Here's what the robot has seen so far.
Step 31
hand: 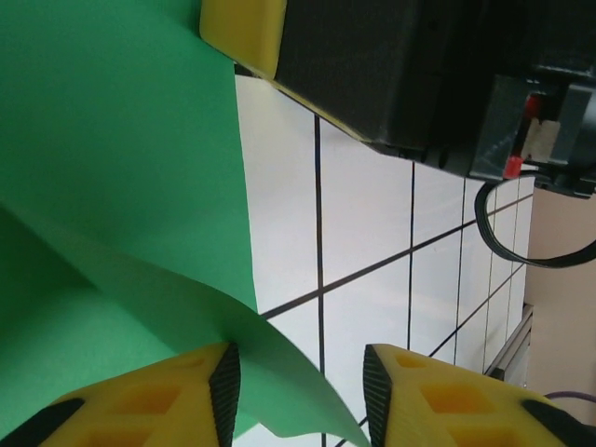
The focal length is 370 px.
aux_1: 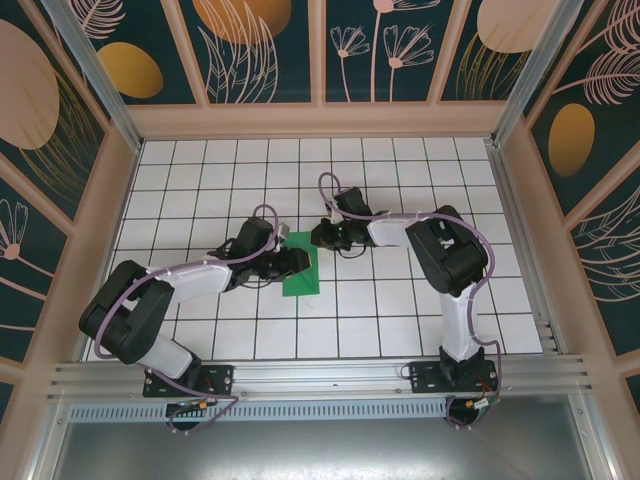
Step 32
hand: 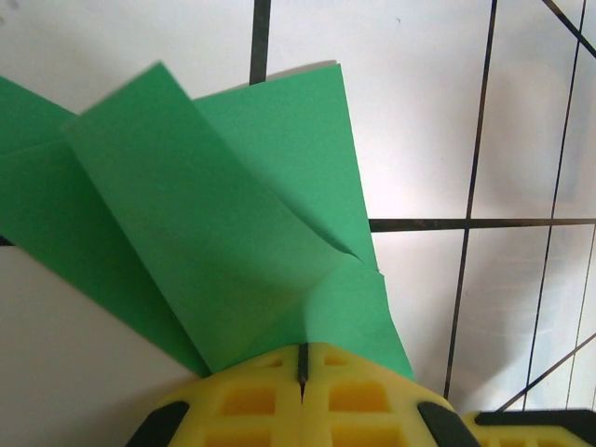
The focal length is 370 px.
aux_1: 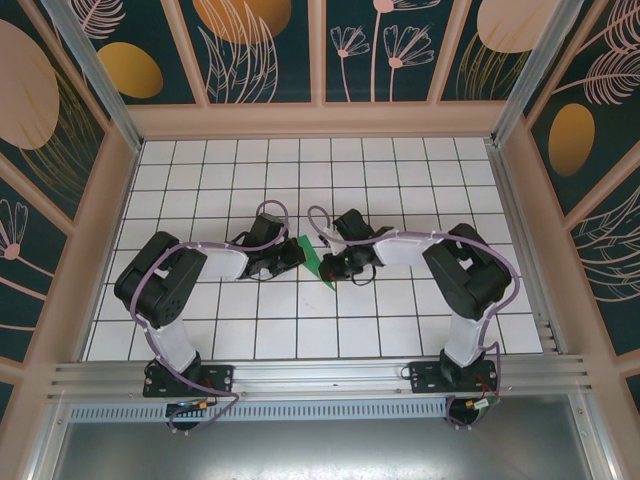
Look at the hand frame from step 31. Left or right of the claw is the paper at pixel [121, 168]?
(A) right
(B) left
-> B
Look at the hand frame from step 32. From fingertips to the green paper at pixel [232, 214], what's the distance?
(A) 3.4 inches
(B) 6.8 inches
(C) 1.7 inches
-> C
